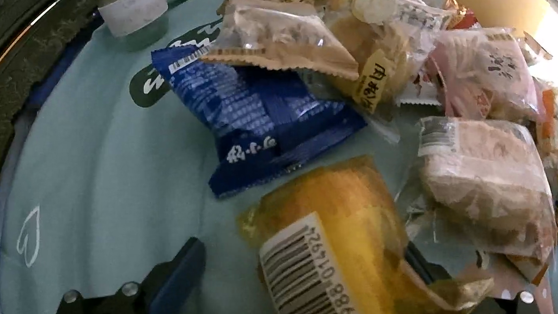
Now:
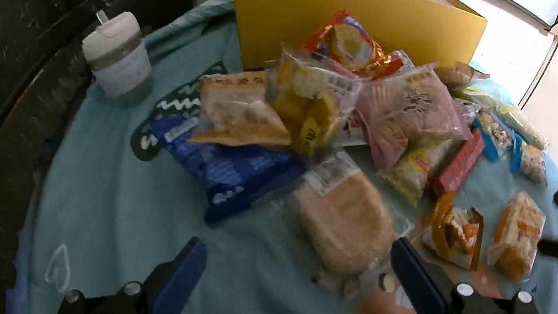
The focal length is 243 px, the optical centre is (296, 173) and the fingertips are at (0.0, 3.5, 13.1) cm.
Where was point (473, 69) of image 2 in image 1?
[539, 46]
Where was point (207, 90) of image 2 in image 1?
[236, 2]
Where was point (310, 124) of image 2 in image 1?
[377, 58]
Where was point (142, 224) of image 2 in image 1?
[127, 182]
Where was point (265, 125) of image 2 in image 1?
[322, 46]
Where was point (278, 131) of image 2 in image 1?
[340, 57]
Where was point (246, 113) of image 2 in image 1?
[293, 28]
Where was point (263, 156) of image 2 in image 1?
[309, 97]
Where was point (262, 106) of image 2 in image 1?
[316, 23]
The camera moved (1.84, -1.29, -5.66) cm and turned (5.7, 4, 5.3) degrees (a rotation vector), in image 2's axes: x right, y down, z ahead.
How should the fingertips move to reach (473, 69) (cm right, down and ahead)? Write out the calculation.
Same point in image 1: (539, 46)
Lens distortion: too large to triangulate
Estimated depth: about 20.5 cm
Right of the camera: about 20.2 cm
Down from the camera: about -11.8 cm
From the fingertips = (right, down, depth) - fingertips = (20.2, -11.8, 20.5) - (0.0, 3.5, 13.1) = (20.2, -15.3, 7.4) cm
Would closing now pinch that exact spot? no
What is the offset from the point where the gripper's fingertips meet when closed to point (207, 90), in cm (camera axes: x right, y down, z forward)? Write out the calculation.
Same point in image 1: (236, 2)
Lens distortion: too large to triangulate
Estimated depth: about 15.8 cm
Right of the camera: about -6.3 cm
Down from the camera: about -5.9 cm
From the fingertips = (right, down, depth) - fingertips = (-6.3, -5.9, 15.8) - (0.0, 3.5, 13.1) = (-6.3, -9.4, 2.7) cm
Would closing now pinch that exact spot? no
